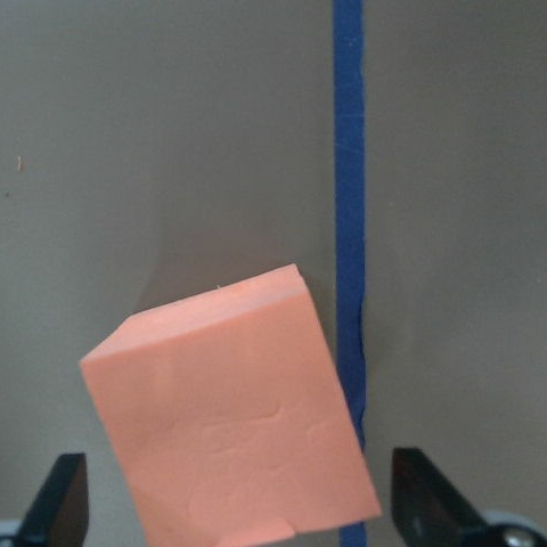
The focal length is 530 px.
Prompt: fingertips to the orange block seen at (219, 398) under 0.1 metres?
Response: Yep

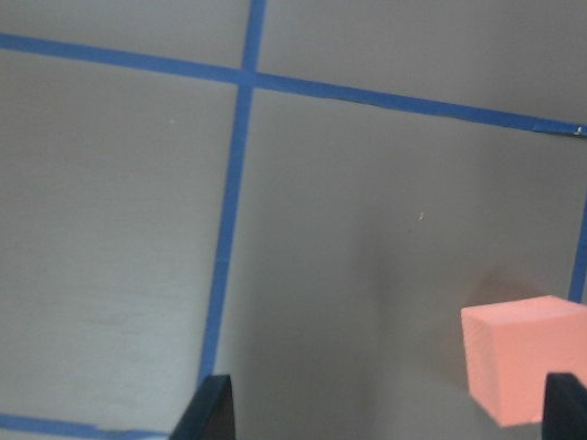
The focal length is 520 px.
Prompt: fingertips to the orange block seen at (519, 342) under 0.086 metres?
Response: Nope

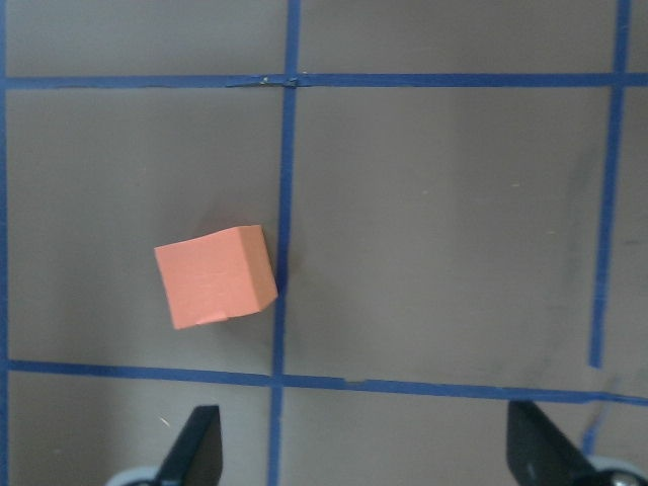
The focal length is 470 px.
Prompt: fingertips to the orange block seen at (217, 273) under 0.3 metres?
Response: Yep

